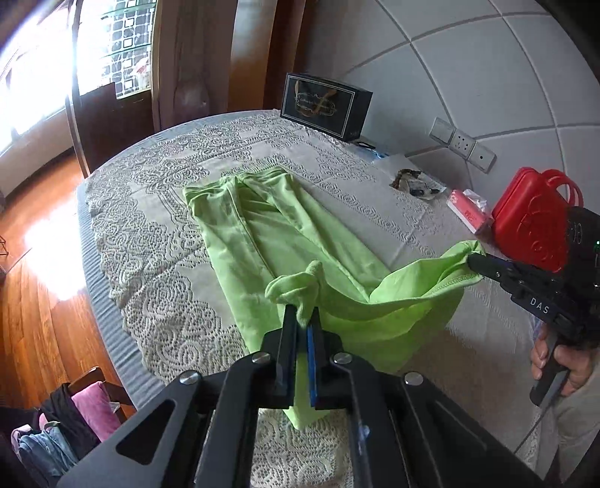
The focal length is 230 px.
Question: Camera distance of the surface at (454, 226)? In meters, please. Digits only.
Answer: 0.462

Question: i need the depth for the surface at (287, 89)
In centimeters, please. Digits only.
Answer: 65.1

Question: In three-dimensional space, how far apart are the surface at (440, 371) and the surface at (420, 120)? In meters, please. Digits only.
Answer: 0.816

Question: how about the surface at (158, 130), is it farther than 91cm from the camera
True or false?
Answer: true

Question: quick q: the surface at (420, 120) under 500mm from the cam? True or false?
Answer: false

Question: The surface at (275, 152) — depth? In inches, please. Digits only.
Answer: 21.2

